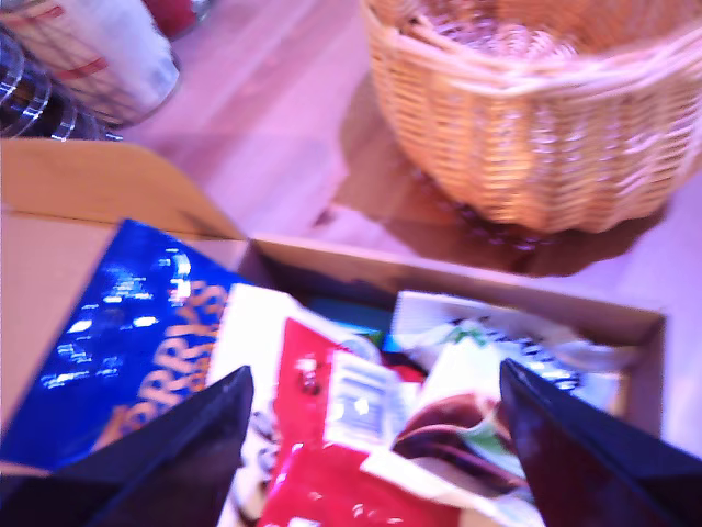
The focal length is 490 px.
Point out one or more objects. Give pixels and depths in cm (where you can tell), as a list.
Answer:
- cardboard box (461, 288): 24.3 cm
- red-and-white bag (341, 440): 18.2 cm
- shiny blue bag (133, 342): 21.6 cm
- woven basket (527, 132): 22.1 cm
- white-and-green bag (494, 374)

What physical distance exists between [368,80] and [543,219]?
0.642ft

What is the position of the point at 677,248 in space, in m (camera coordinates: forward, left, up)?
(0.277, -0.177, 0.012)

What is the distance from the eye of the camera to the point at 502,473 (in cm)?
18.2

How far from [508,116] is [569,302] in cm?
8.6

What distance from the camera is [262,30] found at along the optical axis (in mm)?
449

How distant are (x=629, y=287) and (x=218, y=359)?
0.721 feet

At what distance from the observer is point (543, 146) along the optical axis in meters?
0.225

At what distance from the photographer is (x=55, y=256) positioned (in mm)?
294

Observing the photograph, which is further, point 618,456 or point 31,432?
point 31,432

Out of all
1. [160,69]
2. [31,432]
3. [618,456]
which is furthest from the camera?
[160,69]

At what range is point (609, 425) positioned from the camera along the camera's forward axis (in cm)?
9.4

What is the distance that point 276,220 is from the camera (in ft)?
1.146

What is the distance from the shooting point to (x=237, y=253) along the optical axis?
260 mm

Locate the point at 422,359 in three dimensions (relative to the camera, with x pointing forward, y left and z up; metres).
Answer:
(0.222, -0.029, -0.040)

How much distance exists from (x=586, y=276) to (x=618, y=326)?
0.058 m

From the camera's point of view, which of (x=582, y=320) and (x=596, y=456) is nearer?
(x=596, y=456)

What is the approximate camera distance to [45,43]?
357mm
